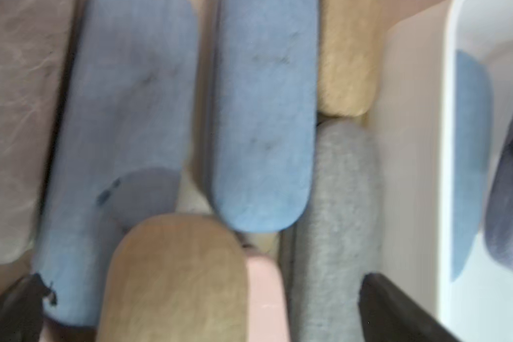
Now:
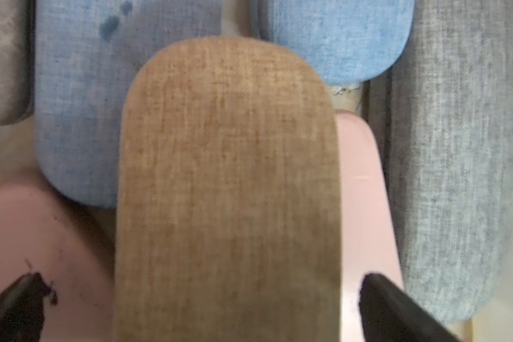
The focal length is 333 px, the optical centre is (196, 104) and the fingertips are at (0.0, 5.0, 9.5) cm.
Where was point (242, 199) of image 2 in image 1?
[184, 341]
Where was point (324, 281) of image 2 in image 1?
out of view
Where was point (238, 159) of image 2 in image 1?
[184, 313]
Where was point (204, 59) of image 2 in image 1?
[169, 240]
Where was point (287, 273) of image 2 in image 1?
out of view
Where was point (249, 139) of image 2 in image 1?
[192, 299]
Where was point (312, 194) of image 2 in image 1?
[228, 336]
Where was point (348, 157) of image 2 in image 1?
[259, 293]
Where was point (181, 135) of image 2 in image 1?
[149, 295]
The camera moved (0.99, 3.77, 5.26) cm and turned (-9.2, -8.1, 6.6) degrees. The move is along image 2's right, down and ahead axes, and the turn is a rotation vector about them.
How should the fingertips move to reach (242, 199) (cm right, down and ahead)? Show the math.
Match in image 1: (184, 341)
Lens distortion: small, but non-square pixels can throw off triangulation
Estimated depth ≈ 7.5 cm
Right of the camera = (x − centre x) × depth / focal length = (242 − 196) × 7.5 / 333 = 1.0 cm
Down from the camera = (y − centre y) × depth / focal length = (199 − 104) × 7.5 / 333 = 2.1 cm
From the fingertips = (right, down, depth) − fingertips = (1.0, 2.1, 7.5) − (0.0, 5.0, 9.5) = (1.0, -2.9, -2.0) cm
Between the fingers? no
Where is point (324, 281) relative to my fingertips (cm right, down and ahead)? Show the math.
Match in image 1: out of view, so can't triangulate
Estimated depth ≈ 7.7 cm
Right of the camera ≈ 3.0 cm
Down from the camera ≈ 3.8 cm
From the fingertips = (right, down, depth) − fingertips = (3.0, 3.8, 7.7) − (0.0, 5.0, 9.5) = (3.0, -1.2, -1.8) cm
Between the fingers? no
